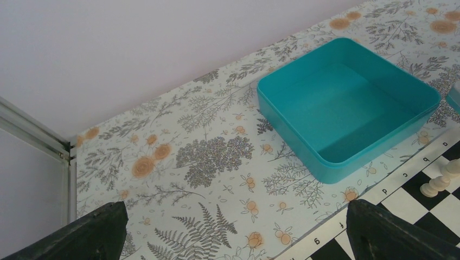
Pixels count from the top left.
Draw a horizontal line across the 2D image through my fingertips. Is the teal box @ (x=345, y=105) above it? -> yes
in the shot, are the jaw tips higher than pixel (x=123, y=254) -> yes
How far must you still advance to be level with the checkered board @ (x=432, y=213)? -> 139 mm
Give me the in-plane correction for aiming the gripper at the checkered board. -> 235 mm to the right, then 136 mm down
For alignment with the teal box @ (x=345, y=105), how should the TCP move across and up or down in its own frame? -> 182 mm to the right, then 55 mm down
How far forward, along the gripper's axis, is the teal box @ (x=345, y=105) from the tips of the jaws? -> 295 mm
